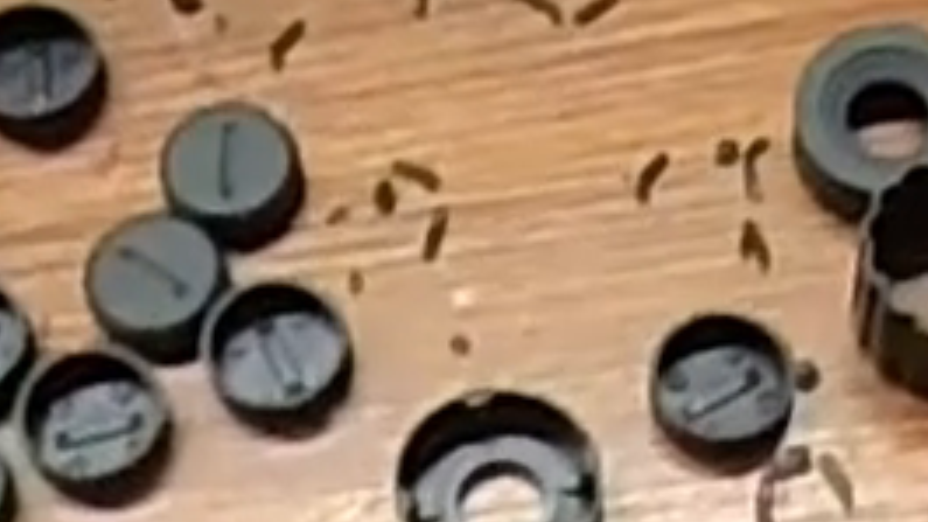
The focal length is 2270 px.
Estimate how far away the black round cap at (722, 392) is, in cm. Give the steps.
Endpoints: (722, 313), (723, 472)
Real size ≈ 2.4 cm
Size in the image = √((723 - 722)² + (472 - 313)²) = 159 px
Distance from the camera = focal length · real size / size in the image = 2270 · 2.4 / 159 = 34.3 cm
